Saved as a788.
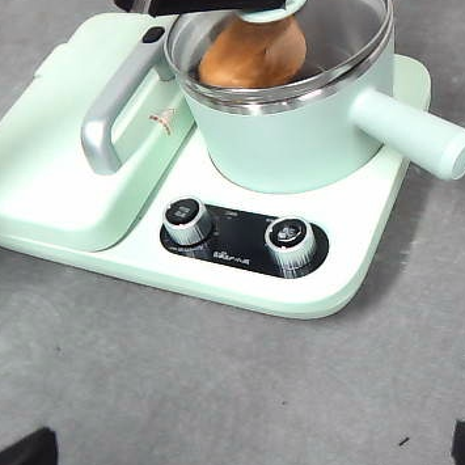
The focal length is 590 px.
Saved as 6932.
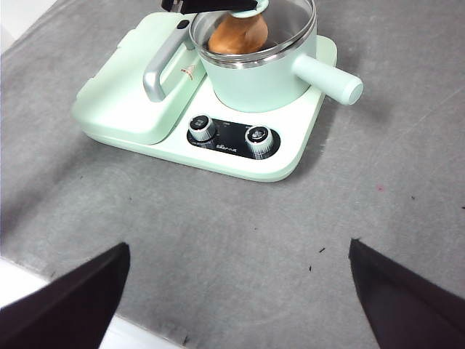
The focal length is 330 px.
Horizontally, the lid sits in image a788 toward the left.
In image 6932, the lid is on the left.
